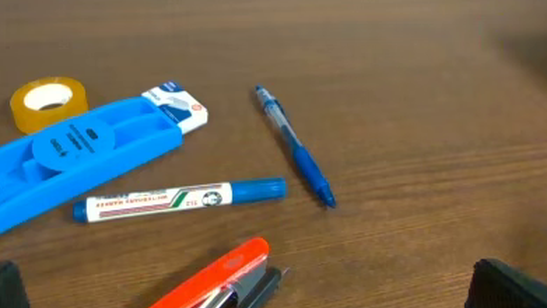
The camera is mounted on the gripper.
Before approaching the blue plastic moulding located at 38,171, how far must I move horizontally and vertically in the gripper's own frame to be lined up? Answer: 13.7 centimeters left, 8.4 centimeters down
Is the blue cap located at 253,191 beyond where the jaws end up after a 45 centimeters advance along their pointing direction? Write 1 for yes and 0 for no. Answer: 0
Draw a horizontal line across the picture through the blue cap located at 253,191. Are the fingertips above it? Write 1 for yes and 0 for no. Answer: 0
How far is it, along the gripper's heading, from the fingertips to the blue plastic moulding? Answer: about 17.6 centimeters
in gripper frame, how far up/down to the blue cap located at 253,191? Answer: 10.6 centimeters down
